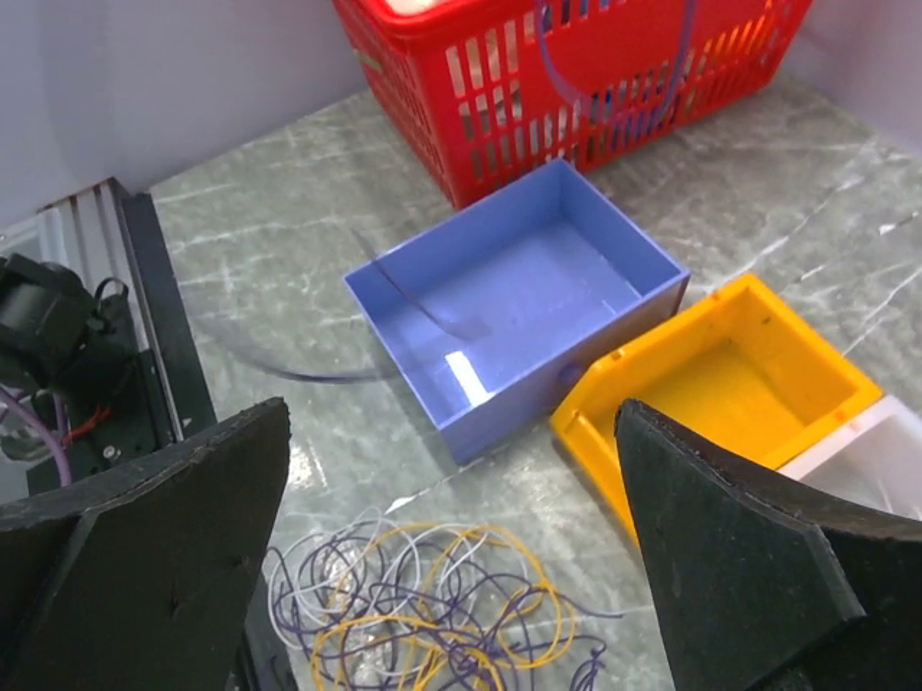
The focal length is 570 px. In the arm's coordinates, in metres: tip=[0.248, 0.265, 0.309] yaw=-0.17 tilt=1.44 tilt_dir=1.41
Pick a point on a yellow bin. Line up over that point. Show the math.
Yellow bin: pixel (738, 367)
Going straight down, the gripper lands at: (522, 593)
Offset right in the image ≈ 0.184 m
Offset up in the image ≈ 0.165 m
Image right, in the arm's axes = (cos(yaw), sin(yaw)) = (cos(-0.17), sin(-0.17)) = (0.986, -0.169)
Image up, in the arm's axes = (-sin(yaw), cos(yaw)) = (0.169, 0.986)
Move = offset right × image right + offset up × image up = 0.184 × (0.986, -0.169) + 0.165 × (0.169, 0.986) = (0.209, 0.132) m
Goal = tip + move = (0.248, 0.265) + (0.209, 0.132) = (0.457, 0.397) m
Distance to move = √(0.209² + 0.132²) = 0.247 m
Lined up already (within 0.02 m)? 0.247 ≥ 0.02, so no
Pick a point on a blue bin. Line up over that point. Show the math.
Blue bin: pixel (545, 277)
Going straight down, the gripper lands at: (522, 593)
Offset right in the image ≈ 0.034 m
Offset up in the image ≈ 0.272 m
Image right, in the arm's axes = (cos(yaw), sin(yaw)) = (cos(-0.17), sin(-0.17)) = (0.986, -0.169)
Image up, in the arm's axes = (-sin(yaw), cos(yaw)) = (0.169, 0.986)
Move = offset right × image right + offset up × image up = 0.034 × (0.986, -0.169) + 0.272 × (0.169, 0.986) = (0.079, 0.262) m
Goal = tip + move = (0.248, 0.265) + (0.079, 0.262) = (0.327, 0.527) m
Distance to move = √(0.079² + 0.262²) = 0.274 m
Lined up already (within 0.02 m)? 0.274 ≥ 0.02, so no
